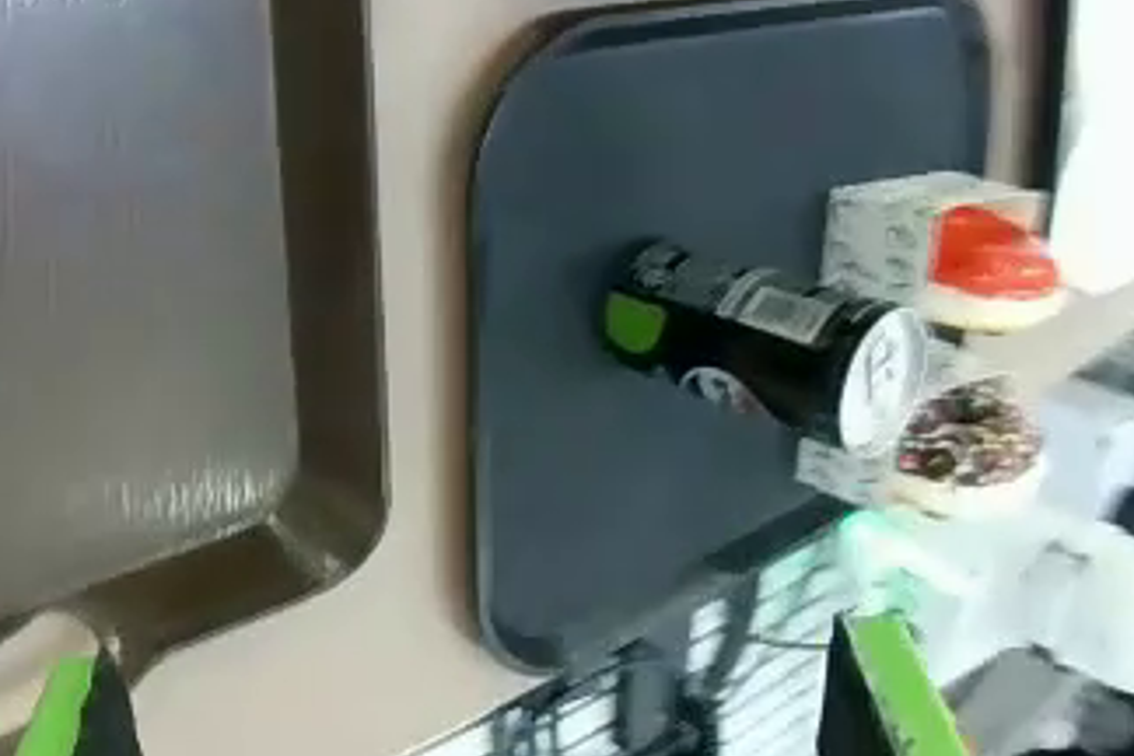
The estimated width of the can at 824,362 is 5.1 centimetres.
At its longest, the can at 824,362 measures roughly 12.3 centimetres.
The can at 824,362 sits 40.4 centimetres from the camera.
